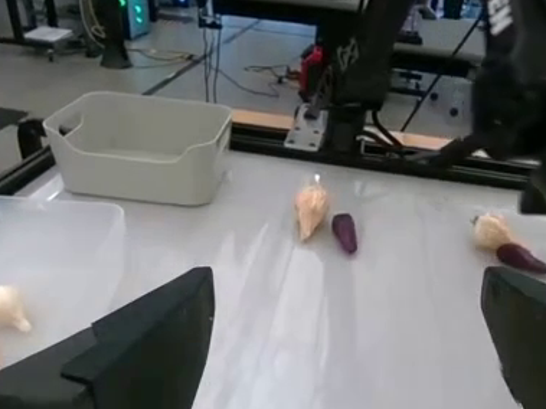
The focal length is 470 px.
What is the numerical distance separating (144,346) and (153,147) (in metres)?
0.607

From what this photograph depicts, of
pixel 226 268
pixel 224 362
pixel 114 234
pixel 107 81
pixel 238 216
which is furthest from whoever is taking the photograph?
pixel 107 81

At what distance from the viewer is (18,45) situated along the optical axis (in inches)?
155.85

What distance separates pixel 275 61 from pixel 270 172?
3.455 metres

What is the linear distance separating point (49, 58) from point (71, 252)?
13.222 ft

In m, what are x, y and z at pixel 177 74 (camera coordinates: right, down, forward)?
(-0.730, -1.009, 3.696)

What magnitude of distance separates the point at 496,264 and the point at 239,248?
0.905 feet

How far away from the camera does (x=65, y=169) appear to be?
21.50 inches

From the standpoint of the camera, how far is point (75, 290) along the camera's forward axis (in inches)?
16.53

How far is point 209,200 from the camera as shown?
564mm

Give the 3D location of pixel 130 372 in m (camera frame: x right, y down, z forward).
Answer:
(-0.020, 0.024, 0.068)

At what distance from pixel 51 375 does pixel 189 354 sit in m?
0.032

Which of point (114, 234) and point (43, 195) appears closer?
point (114, 234)

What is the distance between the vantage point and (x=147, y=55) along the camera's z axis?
4.103m

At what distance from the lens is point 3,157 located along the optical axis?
8.160ft

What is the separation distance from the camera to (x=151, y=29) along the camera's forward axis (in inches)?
182.79

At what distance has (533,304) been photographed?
82mm

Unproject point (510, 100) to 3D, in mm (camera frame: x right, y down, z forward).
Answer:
(144, -64, 274)

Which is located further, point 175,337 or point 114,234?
point 114,234

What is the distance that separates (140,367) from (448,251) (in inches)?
19.08

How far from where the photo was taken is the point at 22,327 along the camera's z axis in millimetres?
374

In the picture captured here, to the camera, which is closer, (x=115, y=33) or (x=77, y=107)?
(x=77, y=107)

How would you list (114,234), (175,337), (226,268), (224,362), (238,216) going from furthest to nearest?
(238,216), (226,268), (114,234), (224,362), (175,337)
